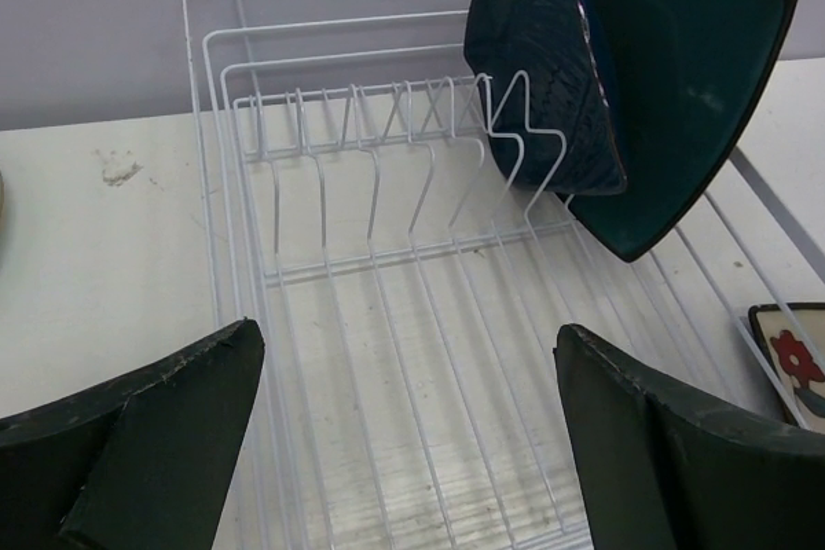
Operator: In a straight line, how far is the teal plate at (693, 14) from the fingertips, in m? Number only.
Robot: 0.255
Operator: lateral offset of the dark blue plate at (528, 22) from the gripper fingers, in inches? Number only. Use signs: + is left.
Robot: -2.8
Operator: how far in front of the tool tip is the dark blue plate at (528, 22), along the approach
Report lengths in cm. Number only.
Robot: 27.1
